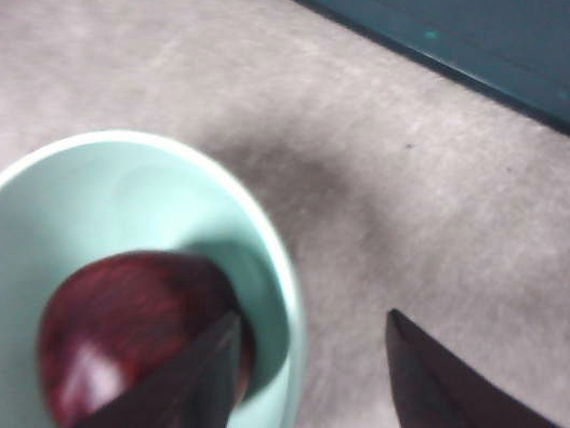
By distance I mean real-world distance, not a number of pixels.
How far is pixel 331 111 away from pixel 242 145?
0.122 feet

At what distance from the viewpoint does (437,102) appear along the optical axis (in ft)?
0.565

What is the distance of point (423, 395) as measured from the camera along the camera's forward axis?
3.57 inches

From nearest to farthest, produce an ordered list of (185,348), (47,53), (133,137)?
1. (185,348)
2. (133,137)
3. (47,53)

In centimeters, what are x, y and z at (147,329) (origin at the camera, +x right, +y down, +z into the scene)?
(-3.5, 3.0, 12.9)

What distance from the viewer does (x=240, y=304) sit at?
0.541 ft

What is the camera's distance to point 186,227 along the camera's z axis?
0.589ft

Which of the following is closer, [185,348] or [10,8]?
[185,348]

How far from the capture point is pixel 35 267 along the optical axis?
0.574 ft

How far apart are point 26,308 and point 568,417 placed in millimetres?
181

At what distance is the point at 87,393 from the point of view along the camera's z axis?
0.123m

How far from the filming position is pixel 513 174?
161 millimetres

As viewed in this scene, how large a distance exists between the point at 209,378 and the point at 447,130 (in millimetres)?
120

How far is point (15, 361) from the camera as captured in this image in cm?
16.7

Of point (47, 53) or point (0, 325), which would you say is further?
point (47, 53)

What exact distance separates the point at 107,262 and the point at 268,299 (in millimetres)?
52

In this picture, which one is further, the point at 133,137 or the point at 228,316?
the point at 133,137

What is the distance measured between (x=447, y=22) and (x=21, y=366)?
189 millimetres

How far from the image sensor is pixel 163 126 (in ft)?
0.668

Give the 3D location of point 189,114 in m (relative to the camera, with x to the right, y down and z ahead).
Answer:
(-0.039, -0.041, 0.201)

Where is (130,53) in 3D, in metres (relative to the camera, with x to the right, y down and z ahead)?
(-0.066, -0.069, 0.214)

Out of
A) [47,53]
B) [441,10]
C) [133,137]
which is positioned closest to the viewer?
[133,137]
